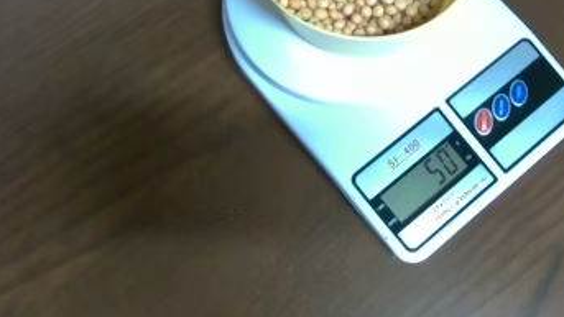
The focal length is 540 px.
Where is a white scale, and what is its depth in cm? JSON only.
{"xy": [426, 120], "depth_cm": 30.9}
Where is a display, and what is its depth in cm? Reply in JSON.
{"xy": [434, 174], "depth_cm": 30.6}
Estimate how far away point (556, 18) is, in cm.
35.4
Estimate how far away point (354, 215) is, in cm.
31.5
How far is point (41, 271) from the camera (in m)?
0.300
